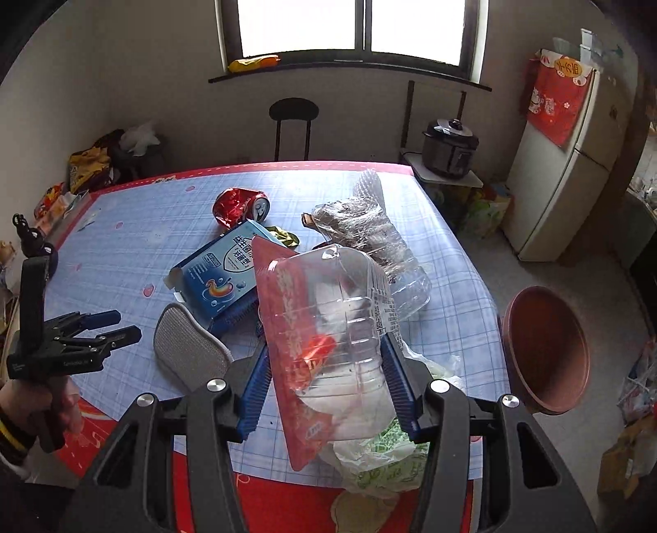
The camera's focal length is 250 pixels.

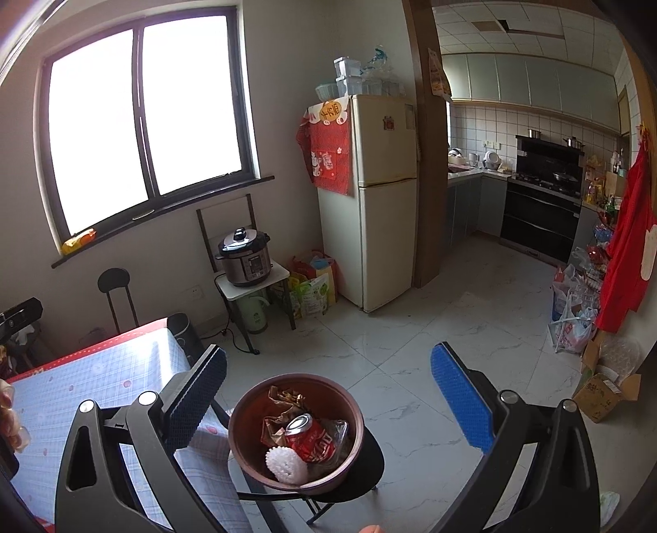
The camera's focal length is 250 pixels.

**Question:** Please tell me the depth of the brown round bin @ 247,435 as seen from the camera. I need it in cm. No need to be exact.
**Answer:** 43

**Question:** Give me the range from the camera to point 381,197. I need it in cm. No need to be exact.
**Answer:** 135

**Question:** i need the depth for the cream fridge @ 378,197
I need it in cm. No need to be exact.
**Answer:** 134

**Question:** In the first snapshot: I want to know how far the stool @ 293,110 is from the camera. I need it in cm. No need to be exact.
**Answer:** 99

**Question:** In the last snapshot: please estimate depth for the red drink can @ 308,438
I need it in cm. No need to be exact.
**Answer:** 40

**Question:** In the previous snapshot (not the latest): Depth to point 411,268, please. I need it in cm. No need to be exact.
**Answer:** 32

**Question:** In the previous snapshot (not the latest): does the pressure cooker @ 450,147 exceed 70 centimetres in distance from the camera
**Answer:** Yes.

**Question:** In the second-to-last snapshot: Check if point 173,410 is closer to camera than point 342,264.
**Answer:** Yes.

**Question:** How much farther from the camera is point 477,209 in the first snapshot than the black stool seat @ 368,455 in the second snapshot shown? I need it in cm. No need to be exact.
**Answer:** 77

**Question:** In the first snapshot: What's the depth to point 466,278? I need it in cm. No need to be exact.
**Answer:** 33

